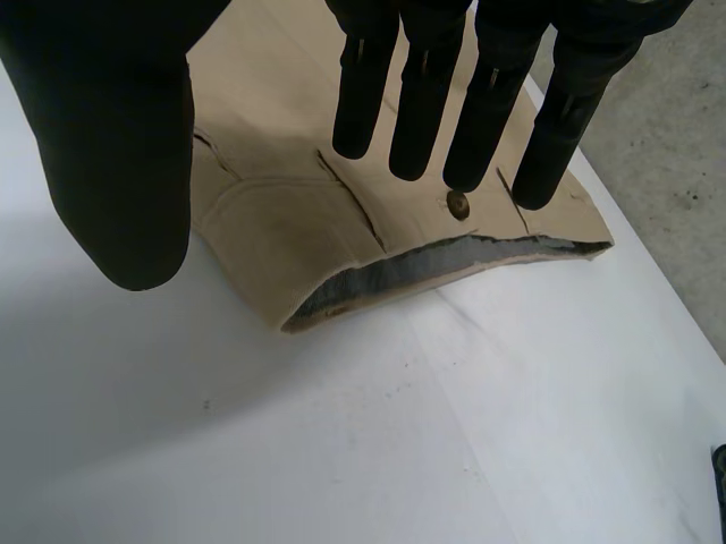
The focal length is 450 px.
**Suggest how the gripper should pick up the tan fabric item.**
Pinch its edge gently

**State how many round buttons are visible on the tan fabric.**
One

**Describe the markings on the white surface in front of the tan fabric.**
Small dark specks and faint smudges

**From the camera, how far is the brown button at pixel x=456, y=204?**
257 mm.

